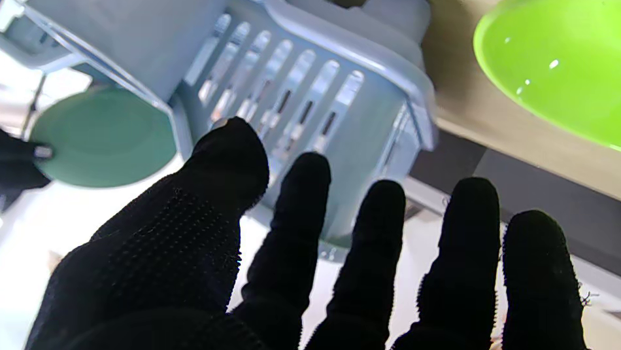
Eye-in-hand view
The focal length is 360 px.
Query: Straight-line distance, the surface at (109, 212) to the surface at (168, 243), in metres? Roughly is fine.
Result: That's roughly 1.06 metres.
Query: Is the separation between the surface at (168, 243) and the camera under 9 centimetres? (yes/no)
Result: Yes
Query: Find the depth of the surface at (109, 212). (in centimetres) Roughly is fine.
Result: About 98 centimetres from the camera.
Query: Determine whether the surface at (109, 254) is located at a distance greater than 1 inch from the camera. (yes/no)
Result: Yes
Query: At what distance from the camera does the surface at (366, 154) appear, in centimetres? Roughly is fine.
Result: That's 25 centimetres.
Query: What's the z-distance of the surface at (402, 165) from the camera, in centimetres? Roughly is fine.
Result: The camera is 43 centimetres from the surface at (402, 165).
